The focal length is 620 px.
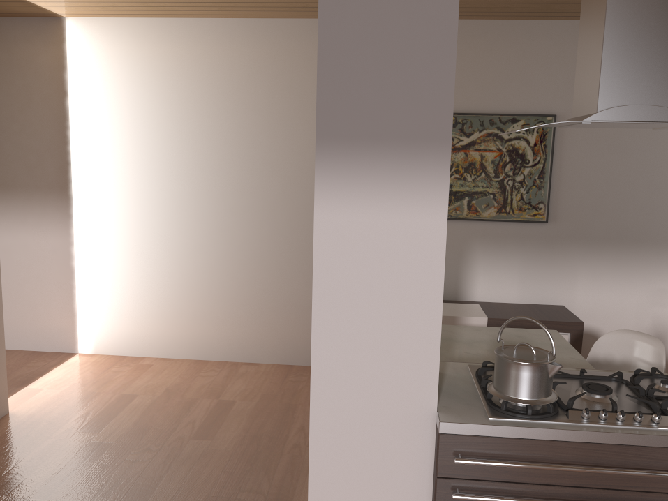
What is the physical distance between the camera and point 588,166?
462cm

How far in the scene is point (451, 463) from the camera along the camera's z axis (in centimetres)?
188

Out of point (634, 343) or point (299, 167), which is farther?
point (299, 167)

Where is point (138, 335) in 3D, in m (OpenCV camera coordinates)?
(-1.62, 0.71, 5.11)

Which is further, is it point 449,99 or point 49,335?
point 49,335

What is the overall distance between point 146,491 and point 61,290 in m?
2.56

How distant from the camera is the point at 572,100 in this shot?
180 inches

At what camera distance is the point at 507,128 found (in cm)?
461

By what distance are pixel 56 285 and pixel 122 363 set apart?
2.89 feet

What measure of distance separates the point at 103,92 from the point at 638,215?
420 cm

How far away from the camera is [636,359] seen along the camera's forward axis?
3.09m

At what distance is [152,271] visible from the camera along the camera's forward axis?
5018mm

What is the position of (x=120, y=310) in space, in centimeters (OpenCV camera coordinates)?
(-176, 50, 509)

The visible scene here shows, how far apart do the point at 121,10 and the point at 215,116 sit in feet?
3.24

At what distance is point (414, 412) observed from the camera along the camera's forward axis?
6.38 feet

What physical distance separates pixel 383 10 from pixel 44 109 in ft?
13.1

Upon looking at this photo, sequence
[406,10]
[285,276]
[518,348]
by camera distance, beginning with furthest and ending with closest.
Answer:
1. [285,276]
2. [518,348]
3. [406,10]

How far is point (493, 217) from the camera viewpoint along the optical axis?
15.5 feet

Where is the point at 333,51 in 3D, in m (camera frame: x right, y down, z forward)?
(0.00, -0.58, 1.80)

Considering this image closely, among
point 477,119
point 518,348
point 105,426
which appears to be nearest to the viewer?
point 518,348

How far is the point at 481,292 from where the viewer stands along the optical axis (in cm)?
482

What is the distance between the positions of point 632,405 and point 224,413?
107 inches
